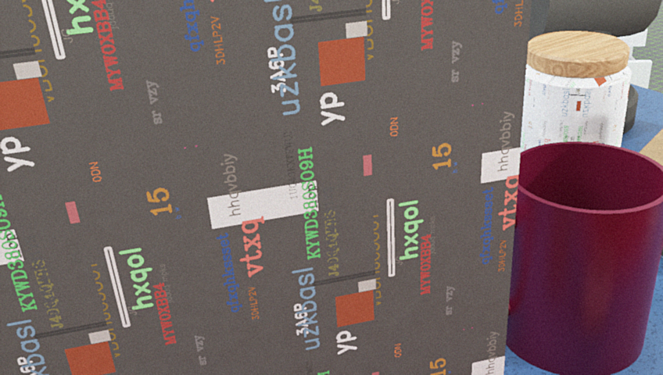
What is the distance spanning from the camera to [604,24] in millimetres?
650

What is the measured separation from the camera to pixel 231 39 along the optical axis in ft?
0.680

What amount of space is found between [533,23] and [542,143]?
16.7 cm

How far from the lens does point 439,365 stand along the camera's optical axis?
0.287 meters

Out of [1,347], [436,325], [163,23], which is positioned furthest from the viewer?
[436,325]

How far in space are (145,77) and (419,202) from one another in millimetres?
103

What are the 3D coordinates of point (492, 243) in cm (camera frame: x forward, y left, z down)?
(26.5, -6.0, 2.1)

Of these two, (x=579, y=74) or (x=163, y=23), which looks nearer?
(x=163, y=23)

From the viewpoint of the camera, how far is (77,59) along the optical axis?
200 millimetres

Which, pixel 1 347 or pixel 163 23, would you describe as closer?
pixel 163 23

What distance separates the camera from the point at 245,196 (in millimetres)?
232

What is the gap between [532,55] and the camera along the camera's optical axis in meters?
0.529

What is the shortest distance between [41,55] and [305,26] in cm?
7.5

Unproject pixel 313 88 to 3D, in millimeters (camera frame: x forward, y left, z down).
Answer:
(220, 5, -31)

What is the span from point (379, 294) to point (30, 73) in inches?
5.55

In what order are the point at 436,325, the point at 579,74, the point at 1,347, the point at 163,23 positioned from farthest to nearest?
1. the point at 579,74
2. the point at 436,325
3. the point at 1,347
4. the point at 163,23

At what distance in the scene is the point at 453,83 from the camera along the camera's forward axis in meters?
0.231

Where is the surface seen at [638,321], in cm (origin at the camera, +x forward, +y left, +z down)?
(40.0, -17.4, 7.6)

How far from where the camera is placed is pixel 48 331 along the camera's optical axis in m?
0.237

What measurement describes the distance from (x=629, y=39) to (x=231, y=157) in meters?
1.597

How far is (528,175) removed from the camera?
435mm

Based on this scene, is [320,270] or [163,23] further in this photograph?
[320,270]

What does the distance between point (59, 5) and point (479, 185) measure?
5.86 inches
